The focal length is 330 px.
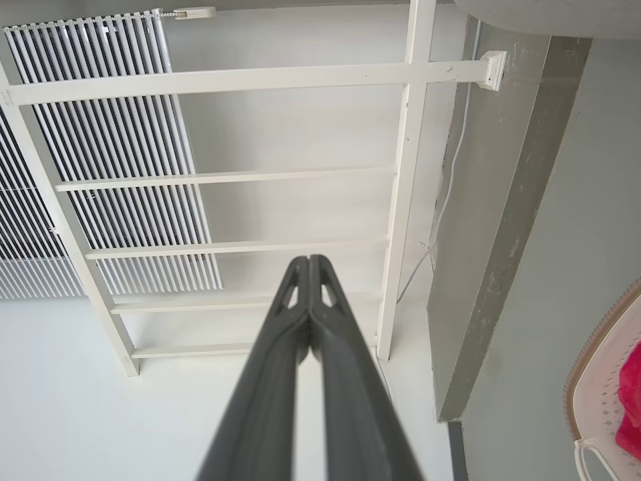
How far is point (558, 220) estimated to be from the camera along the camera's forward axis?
638 millimetres

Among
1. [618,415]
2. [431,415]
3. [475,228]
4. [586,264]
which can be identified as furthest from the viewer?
[431,415]

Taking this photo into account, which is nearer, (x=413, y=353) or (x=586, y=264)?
(x=586, y=264)

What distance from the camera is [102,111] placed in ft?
2.314

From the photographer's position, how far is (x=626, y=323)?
1.248 ft

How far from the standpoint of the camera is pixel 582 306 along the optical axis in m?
0.591

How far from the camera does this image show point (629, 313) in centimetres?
37.2

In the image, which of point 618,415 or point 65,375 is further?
point 65,375

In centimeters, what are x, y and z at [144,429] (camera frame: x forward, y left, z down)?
(100.8, 56.7, 61.1)

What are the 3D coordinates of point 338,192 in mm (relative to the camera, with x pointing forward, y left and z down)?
(1061, -57, -156)

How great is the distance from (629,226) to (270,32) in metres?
0.849

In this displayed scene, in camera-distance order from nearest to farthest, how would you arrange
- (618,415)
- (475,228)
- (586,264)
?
(618,415) → (586,264) → (475,228)

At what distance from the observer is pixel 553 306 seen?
0.659 metres

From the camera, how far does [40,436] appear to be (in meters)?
0.982

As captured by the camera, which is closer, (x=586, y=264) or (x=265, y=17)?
(x=586, y=264)

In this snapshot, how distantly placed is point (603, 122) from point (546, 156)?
0.109m

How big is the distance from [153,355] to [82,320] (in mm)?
329

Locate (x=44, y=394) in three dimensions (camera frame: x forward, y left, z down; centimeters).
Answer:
(102.4, 93.8, 52.6)

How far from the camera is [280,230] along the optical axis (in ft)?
3.650

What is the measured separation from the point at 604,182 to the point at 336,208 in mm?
683

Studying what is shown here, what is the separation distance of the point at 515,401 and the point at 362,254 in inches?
23.09

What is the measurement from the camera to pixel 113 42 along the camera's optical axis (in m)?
0.660

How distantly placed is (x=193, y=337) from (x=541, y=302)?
0.978 meters
